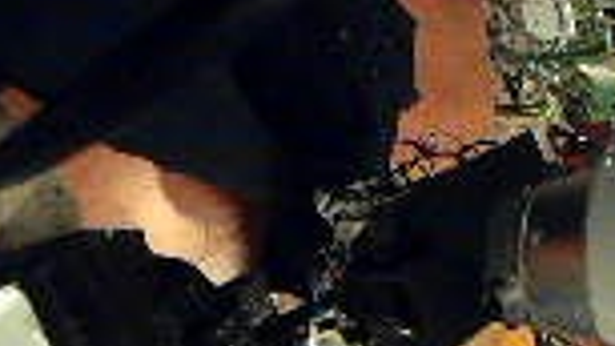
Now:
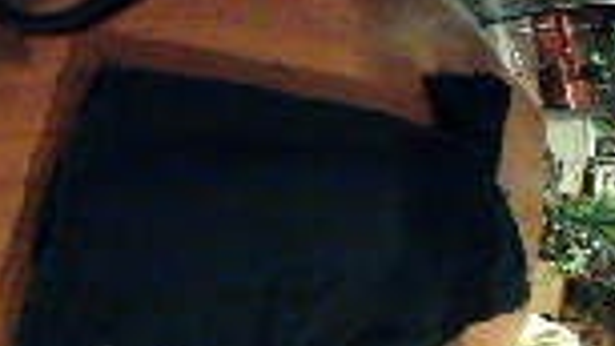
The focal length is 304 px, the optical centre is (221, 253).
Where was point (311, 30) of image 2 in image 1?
out of view
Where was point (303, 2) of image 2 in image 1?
out of view
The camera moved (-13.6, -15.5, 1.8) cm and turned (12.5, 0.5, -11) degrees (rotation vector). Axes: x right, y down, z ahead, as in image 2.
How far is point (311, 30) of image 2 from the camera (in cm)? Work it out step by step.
In image 1: out of view, so can't triangulate
Depth by eye ~ 17.8 cm
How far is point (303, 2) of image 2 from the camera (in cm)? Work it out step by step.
In image 1: out of view, so can't triangulate
Depth by eye ~ 17.2 cm
